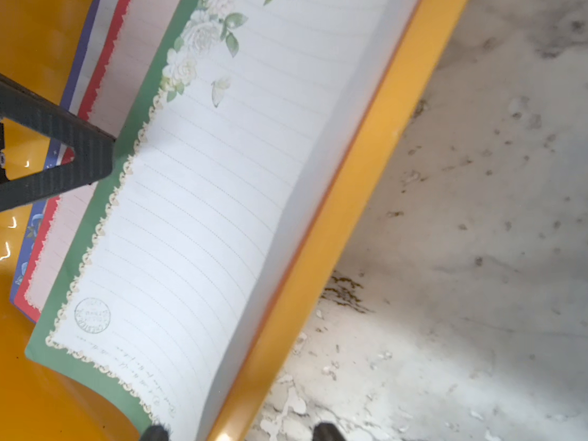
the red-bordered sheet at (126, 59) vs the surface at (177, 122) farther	red-bordered sheet at (126, 59)
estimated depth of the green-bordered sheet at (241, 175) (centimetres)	14
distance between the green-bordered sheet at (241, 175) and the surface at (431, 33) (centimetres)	8
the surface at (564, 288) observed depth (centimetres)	13
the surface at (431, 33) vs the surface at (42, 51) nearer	surface at (431, 33)
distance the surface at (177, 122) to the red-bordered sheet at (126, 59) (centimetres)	6
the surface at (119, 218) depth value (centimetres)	15
